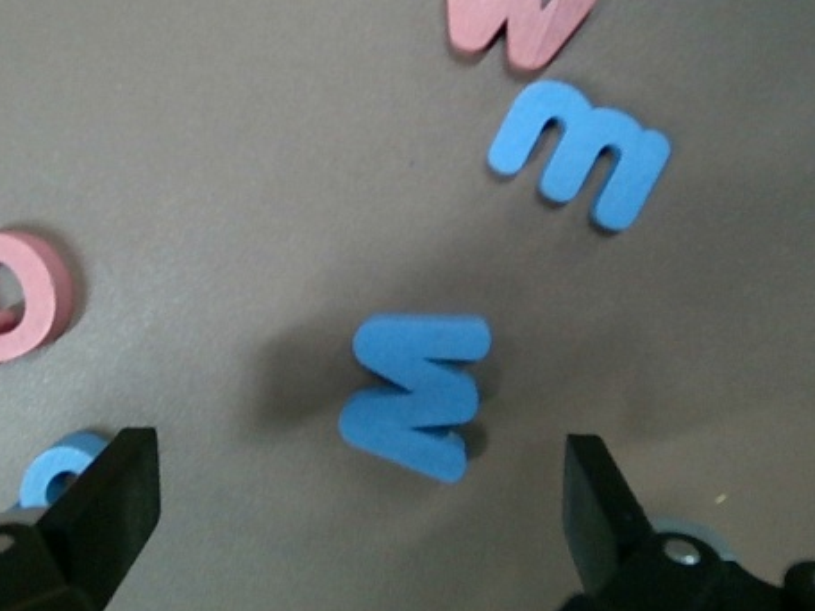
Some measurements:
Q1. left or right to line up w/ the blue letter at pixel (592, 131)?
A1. right

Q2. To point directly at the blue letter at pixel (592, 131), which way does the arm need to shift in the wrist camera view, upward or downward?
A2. up

